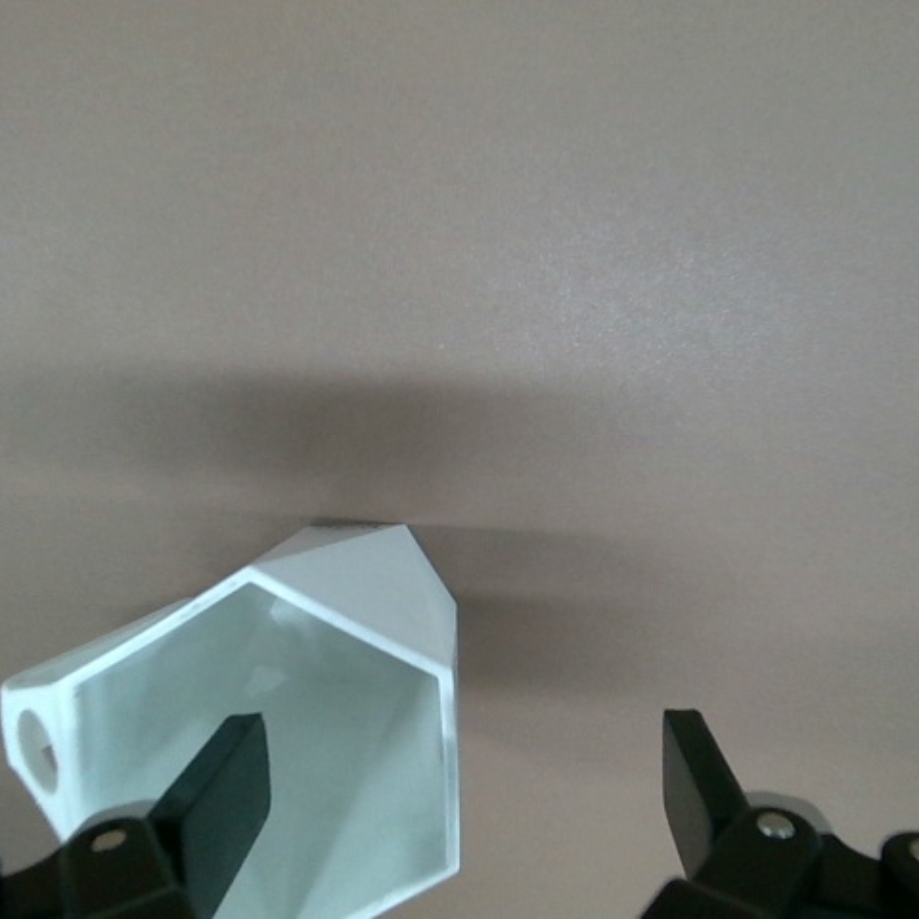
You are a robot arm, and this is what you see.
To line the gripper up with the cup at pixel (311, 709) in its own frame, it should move 0.053m left and 0.026m down.
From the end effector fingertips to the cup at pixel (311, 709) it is 0.090m.
